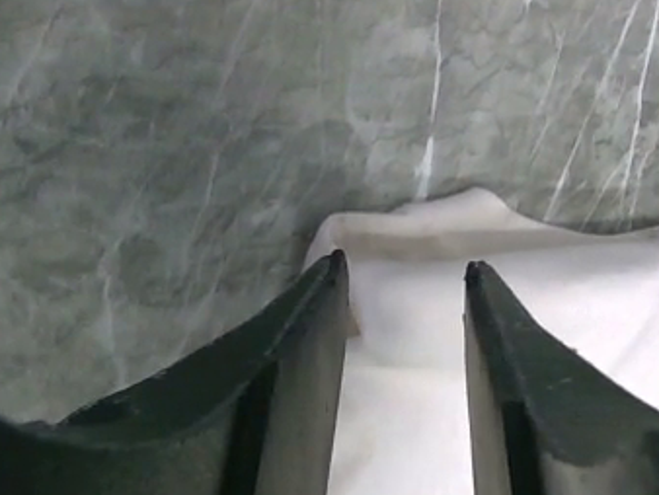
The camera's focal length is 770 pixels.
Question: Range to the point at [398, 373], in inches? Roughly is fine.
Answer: 8

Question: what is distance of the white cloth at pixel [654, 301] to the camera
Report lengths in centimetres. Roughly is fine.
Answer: 25

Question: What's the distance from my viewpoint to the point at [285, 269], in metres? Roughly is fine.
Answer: 0.22

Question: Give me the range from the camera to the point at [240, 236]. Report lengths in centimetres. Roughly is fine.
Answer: 20

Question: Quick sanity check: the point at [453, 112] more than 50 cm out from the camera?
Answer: No.

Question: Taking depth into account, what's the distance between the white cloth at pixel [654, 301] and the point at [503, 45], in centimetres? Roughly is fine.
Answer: 10

